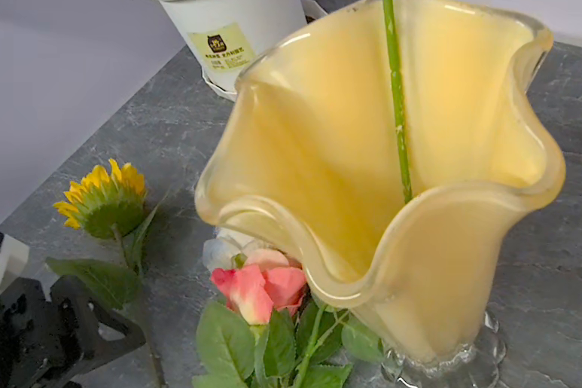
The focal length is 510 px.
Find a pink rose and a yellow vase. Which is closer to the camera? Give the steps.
Pink rose: pixel (263, 289), depth ≈ 36.9 cm
Yellow vase: pixel (303, 172), depth ≈ 23.6 cm
Compare the depths: 23.6 < 36.9
Answer: yellow vase
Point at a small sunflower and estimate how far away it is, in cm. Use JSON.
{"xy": [102, 207], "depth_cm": 49.2}
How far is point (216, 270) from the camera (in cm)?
39.6
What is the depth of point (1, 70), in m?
0.59
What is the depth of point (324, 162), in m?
0.24
